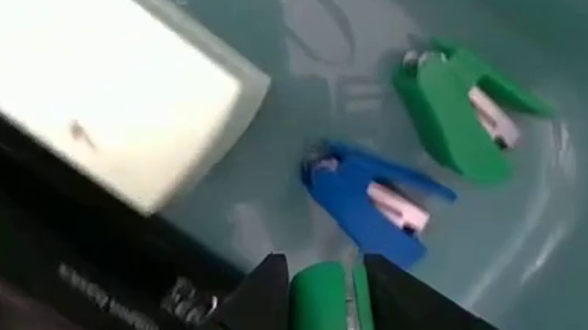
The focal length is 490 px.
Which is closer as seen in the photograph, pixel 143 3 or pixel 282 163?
pixel 143 3

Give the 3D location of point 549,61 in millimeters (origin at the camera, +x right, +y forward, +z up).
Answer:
(72, 143, 29)

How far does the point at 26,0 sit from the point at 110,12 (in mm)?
12

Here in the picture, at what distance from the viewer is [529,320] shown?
0.548 feet

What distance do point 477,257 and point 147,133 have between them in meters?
0.117

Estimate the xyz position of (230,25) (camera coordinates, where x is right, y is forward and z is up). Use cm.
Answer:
(-1.6, 12.7, 3.6)

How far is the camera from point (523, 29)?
13.9 centimetres

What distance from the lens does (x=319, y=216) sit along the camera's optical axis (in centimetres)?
14.5

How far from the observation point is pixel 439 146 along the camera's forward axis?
131 millimetres

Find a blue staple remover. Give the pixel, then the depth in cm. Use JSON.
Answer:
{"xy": [377, 196], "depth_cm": 12.9}

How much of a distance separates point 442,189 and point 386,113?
0.085 ft

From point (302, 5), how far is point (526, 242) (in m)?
0.102

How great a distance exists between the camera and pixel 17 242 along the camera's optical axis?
94 millimetres

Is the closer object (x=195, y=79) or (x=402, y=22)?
(x=195, y=79)

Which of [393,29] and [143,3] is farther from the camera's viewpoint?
[393,29]

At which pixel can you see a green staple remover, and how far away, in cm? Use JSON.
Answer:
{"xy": [466, 110], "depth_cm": 12.7}

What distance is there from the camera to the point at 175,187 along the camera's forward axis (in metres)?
0.084

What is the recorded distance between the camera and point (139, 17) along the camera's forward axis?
0.077 meters

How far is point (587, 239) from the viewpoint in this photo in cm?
16.3
